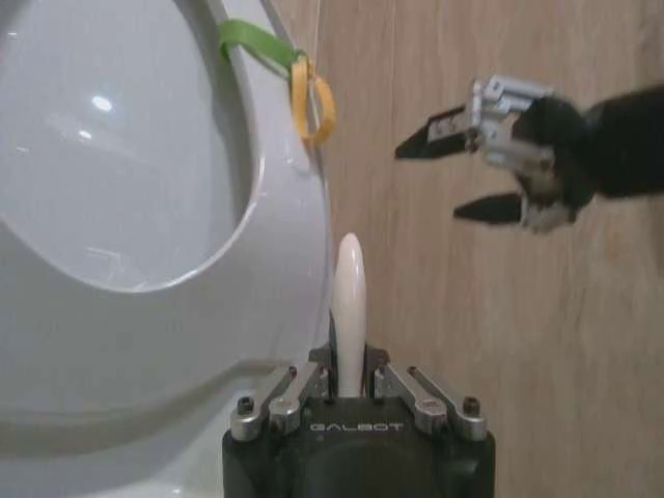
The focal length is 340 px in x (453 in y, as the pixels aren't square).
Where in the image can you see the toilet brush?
(350, 301)

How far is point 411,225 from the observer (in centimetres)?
62.4

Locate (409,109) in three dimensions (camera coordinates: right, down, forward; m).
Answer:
(0.149, -0.213, 0.671)

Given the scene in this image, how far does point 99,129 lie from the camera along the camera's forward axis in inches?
11.33

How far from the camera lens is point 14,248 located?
0.603 feet

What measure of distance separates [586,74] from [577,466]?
405mm

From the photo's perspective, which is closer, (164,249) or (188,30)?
(164,249)

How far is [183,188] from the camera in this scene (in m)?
0.333

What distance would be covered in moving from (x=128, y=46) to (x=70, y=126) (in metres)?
0.086

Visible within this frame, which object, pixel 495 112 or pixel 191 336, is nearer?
pixel 495 112

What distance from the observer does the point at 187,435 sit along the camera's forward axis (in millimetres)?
274

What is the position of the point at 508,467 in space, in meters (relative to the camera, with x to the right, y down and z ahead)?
(0.244, 0.228, 0.465)

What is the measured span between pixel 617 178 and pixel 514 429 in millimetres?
355

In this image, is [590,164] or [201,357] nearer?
[590,164]

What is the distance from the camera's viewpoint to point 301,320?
12.83 inches

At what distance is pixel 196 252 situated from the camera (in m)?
0.331

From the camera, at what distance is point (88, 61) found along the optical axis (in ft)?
0.954

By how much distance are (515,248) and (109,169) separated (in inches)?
20.34
